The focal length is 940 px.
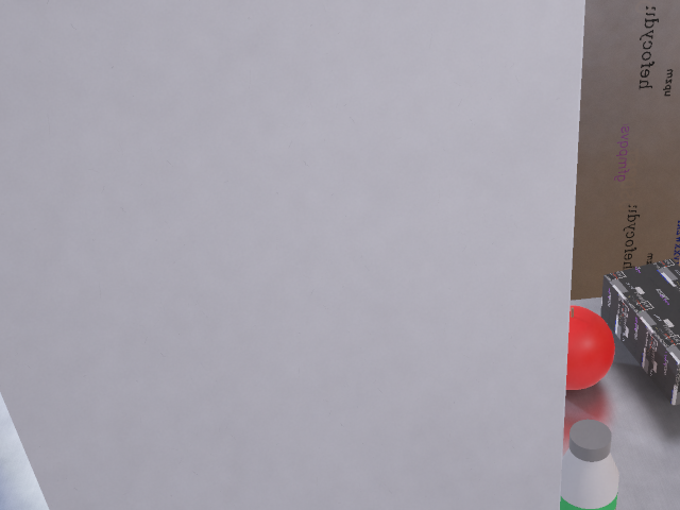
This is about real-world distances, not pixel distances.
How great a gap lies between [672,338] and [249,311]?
0.601 meters

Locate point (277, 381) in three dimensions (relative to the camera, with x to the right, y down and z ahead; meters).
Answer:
(-0.027, 0.055, 0.414)

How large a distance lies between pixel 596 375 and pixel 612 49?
0.506m

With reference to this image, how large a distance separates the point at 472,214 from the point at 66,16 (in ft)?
0.598

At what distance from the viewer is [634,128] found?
4.137ft

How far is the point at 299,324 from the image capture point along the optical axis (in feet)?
1.316

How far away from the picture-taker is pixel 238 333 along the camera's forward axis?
1.289ft

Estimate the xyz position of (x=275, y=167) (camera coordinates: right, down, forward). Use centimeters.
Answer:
(-2.4, -3.3, 35.8)

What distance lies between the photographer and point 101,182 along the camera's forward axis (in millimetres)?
338

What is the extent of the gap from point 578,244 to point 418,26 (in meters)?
1.072

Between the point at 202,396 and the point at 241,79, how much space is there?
0.468ft

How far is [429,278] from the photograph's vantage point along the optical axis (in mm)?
412

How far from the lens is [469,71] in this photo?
363 millimetres

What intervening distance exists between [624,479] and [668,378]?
0.117 metres

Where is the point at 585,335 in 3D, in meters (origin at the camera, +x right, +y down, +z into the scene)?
(0.228, 0.074, 0.867)

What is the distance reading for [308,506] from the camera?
1.517 feet

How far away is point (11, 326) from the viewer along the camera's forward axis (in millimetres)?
357

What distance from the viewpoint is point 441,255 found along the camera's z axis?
1.335 feet
